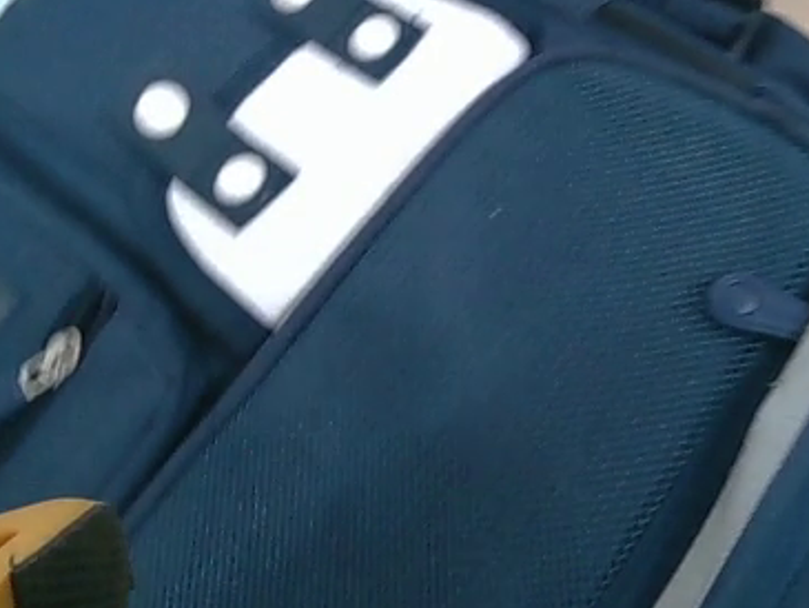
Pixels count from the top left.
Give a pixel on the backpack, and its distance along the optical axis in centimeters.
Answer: (506, 351), 20.9 cm
